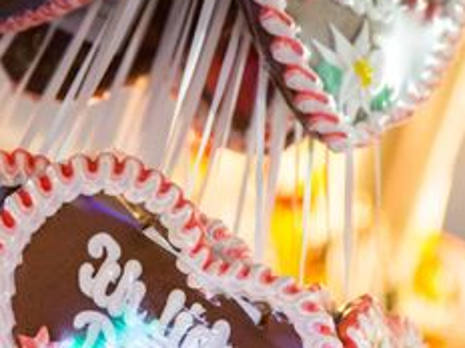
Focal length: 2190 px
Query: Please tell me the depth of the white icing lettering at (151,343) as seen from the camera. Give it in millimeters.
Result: 748
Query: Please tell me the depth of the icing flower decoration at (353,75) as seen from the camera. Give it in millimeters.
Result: 812
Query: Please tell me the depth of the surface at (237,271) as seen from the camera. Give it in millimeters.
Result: 770
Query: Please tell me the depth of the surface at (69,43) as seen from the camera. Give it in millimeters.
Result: 888
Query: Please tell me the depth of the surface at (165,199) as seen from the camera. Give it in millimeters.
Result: 765
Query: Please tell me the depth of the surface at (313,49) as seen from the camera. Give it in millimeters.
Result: 796
